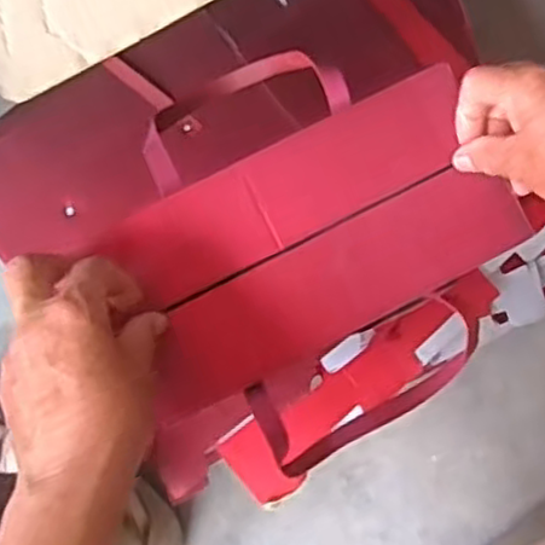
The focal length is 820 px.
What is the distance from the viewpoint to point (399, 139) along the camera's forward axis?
483 millimetres

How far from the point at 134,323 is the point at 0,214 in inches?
11.19

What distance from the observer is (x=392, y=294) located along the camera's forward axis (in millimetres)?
487

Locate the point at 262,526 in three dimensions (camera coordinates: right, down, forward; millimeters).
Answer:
(-6, 227, 784)

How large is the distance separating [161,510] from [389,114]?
0.435 m

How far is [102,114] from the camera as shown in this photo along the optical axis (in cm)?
69.7

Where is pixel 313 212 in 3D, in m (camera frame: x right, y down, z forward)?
(0.025, -0.037, 0.494)

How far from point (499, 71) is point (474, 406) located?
16.84 inches

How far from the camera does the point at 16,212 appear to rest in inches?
27.65

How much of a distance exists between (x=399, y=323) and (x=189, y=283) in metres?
0.235

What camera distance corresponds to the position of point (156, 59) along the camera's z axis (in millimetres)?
693

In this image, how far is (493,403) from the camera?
2.556 ft

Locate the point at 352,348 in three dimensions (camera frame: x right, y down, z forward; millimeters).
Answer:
(66, 60, 677)

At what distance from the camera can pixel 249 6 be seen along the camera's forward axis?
69.6 centimetres

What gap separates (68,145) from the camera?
2.293ft

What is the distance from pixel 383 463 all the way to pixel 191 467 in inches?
7.75

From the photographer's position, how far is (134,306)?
49.0 centimetres
